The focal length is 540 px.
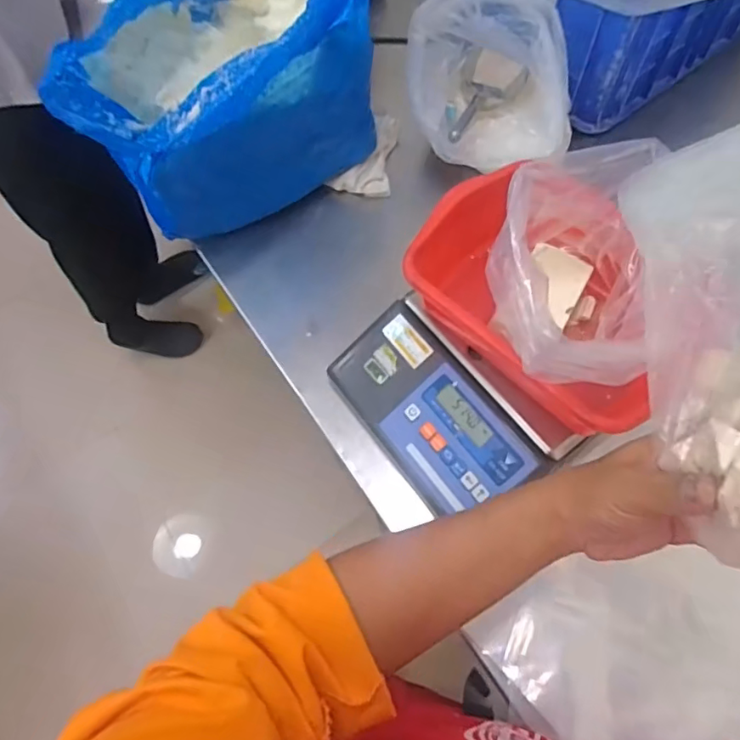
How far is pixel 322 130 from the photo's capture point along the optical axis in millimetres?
727

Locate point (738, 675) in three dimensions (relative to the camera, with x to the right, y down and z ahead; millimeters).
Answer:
(350, 288, 530)

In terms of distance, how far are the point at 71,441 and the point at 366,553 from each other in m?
1.667

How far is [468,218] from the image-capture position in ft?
1.881

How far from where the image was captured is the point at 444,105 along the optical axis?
73.5 cm

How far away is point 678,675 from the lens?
1.745ft

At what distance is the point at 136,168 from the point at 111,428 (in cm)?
132.8

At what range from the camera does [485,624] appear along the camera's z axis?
0.567 m

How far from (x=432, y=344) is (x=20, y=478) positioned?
5.359ft

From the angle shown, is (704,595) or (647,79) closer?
(704,595)

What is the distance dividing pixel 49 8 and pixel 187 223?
60.4cm

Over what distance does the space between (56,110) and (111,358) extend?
1331 mm

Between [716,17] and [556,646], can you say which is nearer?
[556,646]

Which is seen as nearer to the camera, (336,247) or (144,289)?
(336,247)

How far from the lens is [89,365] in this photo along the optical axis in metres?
1.773

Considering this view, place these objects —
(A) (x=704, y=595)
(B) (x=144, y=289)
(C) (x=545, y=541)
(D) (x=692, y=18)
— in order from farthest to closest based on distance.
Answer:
(B) (x=144, y=289)
(D) (x=692, y=18)
(A) (x=704, y=595)
(C) (x=545, y=541)

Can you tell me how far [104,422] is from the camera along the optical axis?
176.7 centimetres

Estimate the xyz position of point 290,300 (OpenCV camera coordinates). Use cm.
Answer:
(-10.8, -9.7, 74.0)

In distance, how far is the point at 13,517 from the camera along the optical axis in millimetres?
1723

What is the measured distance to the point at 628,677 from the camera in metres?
0.532

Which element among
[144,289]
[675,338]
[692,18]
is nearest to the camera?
[675,338]

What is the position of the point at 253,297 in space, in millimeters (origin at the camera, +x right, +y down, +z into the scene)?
(-157, -100, 737)

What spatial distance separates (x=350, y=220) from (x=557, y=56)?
344 millimetres
